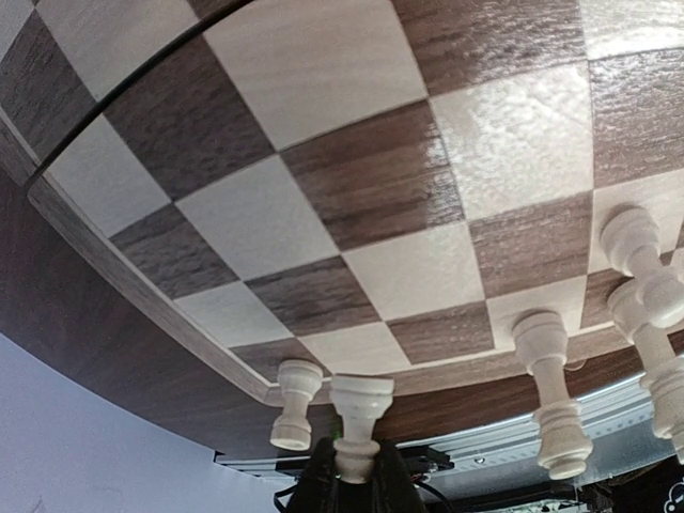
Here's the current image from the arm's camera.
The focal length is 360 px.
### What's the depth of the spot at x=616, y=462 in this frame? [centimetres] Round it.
38 centimetres

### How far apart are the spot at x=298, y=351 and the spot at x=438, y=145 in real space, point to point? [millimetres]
86 millimetres

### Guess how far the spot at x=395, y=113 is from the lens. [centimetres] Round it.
6 centimetres

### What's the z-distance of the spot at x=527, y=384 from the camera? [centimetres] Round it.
19 centimetres

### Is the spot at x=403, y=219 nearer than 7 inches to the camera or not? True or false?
True

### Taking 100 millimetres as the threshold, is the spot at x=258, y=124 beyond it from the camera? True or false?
False

